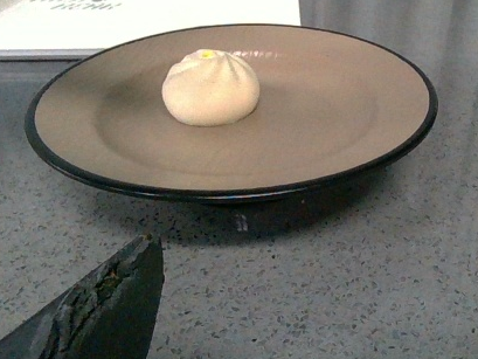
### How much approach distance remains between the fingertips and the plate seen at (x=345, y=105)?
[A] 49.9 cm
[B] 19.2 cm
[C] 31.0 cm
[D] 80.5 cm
B

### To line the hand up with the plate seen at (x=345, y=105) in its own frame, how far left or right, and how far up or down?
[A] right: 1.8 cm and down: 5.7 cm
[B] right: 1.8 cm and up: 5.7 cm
A

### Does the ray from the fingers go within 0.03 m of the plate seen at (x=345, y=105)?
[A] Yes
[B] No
B

